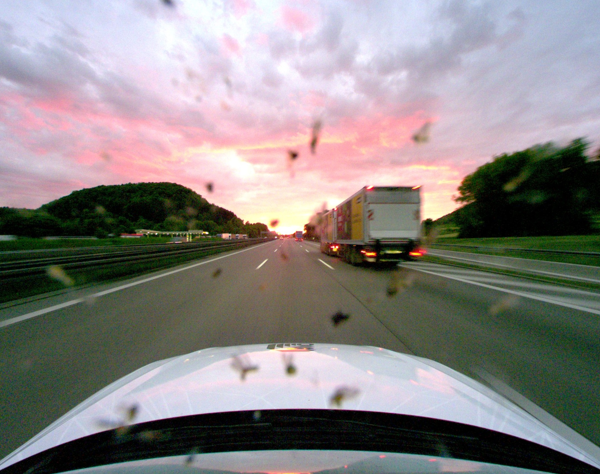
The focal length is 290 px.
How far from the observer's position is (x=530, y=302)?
6.93 meters

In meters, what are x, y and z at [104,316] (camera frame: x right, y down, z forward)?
(-4.03, 1.60, 5.71)

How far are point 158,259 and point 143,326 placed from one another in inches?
394

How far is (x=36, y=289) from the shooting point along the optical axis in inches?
296

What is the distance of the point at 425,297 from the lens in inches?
294

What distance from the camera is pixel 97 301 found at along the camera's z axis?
706 centimetres

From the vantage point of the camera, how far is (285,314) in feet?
19.6

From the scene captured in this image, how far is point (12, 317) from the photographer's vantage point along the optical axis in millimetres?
5605

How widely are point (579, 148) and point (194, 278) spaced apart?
69.3m

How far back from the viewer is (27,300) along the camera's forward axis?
6765 millimetres

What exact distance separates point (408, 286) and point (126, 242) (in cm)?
5341

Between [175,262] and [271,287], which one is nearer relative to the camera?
[271,287]

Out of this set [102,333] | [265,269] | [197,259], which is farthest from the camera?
[197,259]

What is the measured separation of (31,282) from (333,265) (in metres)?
12.7

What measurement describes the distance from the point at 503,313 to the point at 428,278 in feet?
17.7

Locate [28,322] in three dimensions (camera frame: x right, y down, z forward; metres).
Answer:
(-5.23, 1.63, 5.29)

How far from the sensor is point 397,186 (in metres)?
12.1

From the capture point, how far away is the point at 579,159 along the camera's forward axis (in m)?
52.4

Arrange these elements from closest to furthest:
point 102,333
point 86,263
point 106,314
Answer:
point 102,333 < point 106,314 < point 86,263

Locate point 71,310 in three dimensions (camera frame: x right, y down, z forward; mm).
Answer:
(-5058, 1614, 6130)

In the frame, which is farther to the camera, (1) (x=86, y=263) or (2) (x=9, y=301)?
(1) (x=86, y=263)

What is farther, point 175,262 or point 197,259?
point 197,259

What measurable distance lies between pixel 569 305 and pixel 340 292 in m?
5.04
